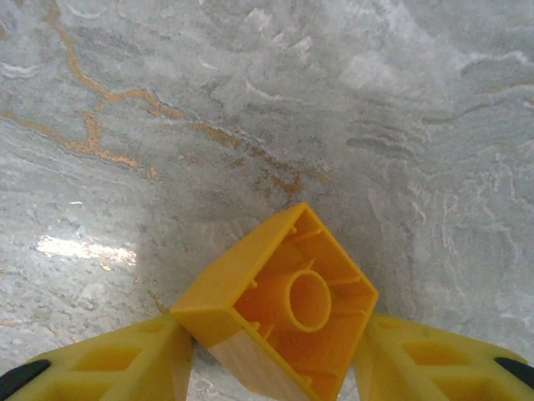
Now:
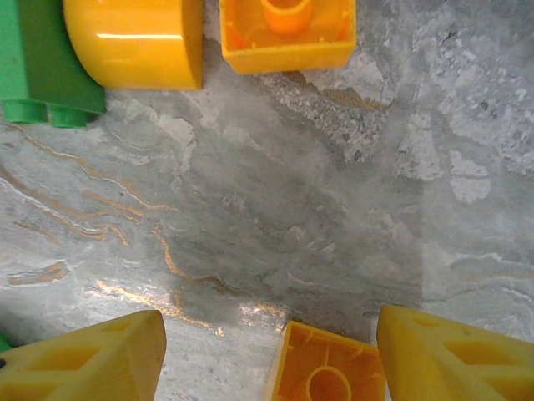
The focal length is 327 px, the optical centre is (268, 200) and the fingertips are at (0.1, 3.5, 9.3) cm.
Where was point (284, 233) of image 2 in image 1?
[241, 20]
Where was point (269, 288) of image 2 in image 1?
[221, 106]
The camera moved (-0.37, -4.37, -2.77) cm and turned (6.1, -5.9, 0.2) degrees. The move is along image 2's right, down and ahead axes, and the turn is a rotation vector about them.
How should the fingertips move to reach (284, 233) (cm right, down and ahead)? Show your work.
In image 1: (241, 20)
Lens distortion: small
Without the rotation = (241, 20) rotated by (-6.1, 5.9, -0.2) degrees = (275, 64)
Parallax in y = 64 - 233 = -169 px
Pixels from centre = 64 - 200 = -136 px
Depth = (focal length * move down - pixels from centre * move ahead) / parallax = (327 * (-4.37) - (-136) * (-2.77)) / (-169) = (-1428.99 - 376.72) / (-169) = -1805.71 / (-169) = 10.7 cm
Right of the camera = (x - centre x) * depth / focal length = (284 - 268) * 10.7 / 327 = 0.5 cm
Down from the camera = (y - centre y) * depth / focal length = (233 - 200) * 10.7 / 327 = 1.1 cm
From the fingertips = (right, down, depth) - fingertips = (0.5, 1.1, 10.7) - (0.1, 3.5, 9.3) = (0.4, -2.4, 1.4) cm
Between the fingers? no
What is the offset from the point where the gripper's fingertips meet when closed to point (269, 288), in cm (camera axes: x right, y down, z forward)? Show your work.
In image 1: (221, 106)
Lens distortion: small
Without the rotation = (221, 106) rotated by (-6.1, 5.9, -0.2) degrees = (255, 144)
Parallax in y = 144 - 288 = -144 px
Pixels from centre = 144 - 200 = -56 px
Depth = (focal length * move down - pixels from centre * move ahead) / parallax = (327 * (-4.37) - (-56) * (-2.77)) / (-144) = (-1428.99 - 155.12) / (-144) = -1584.11 / (-144) = 11.0 cm
Right of the camera = (x - centre x) * depth / focal length = (269 - 268) * 11.0 / 327 = 0.0 cm
Down from the camera = (y - centre y) * depth / focal length = (288 - 200) * 11.0 / 327 = 3.0 cm
From the fingertips = (right, down, depth) - fingertips = (0.0, 3.0, 11.0) - (0.1, 3.5, 9.3) = (-0.1, -0.5, 1.7) cm
Between the fingers? no
